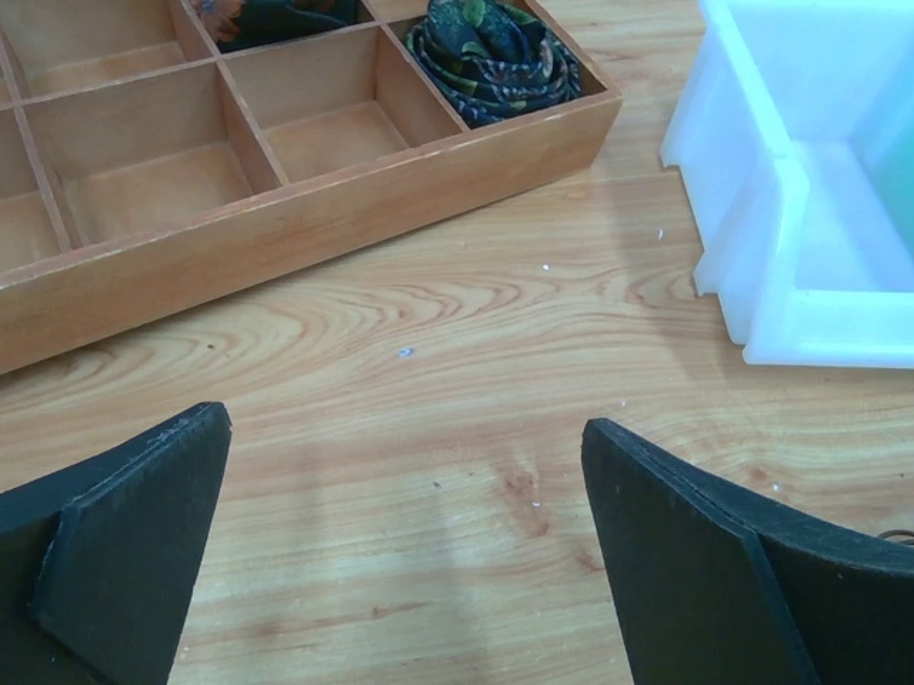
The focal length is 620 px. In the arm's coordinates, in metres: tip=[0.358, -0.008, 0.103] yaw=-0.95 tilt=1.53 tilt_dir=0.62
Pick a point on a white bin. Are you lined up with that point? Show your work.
White bin: pixel (831, 146)
Where the gripper would land, going straight down: (416, 554)
Error right in the image ≈ 0.232 m
Error up in the image ≈ 0.226 m
Image right, in the arm's axes = (cos(yaw), sin(yaw)) = (cos(-0.95), sin(-0.95)) = (0.582, -0.813)
Image up, in the arm's axes = (-sin(yaw), cos(yaw)) = (0.813, 0.582)
Move = error right × image right + error up × image up = 0.232 × (0.582, -0.813) + 0.226 × (0.813, 0.582) = (0.319, -0.057) m
Target = tip + move = (0.358, -0.008) + (0.319, -0.057) = (0.677, -0.065) m
Length of the move = √(0.319² + (-0.057)²) = 0.324 m
Lined up (within 0.02 m)? 0.324 ≥ 0.02, so no
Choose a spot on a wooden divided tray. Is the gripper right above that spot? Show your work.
Wooden divided tray: pixel (54, 221)
Where the gripper would land, going straight down: (416, 554)
Error right in the image ≈ -0.132 m
Error up in the image ≈ 0.097 m
Image right, in the arm's axes = (cos(yaw), sin(yaw)) = (cos(-0.95), sin(-0.95)) = (0.582, -0.813)
Image up, in the arm's axes = (-sin(yaw), cos(yaw)) = (0.813, 0.582)
Move = error right × image right + error up × image up = -0.132 × (0.582, -0.813) + 0.097 × (0.813, 0.582) = (0.002, 0.164) m
Target = tip + move = (0.358, -0.008) + (0.002, 0.164) = (0.360, 0.156) m
Length of the move = √(0.002² + 0.164²) = 0.164 m
Lined up (within 0.02 m)? 0.164 ≥ 0.02, so no
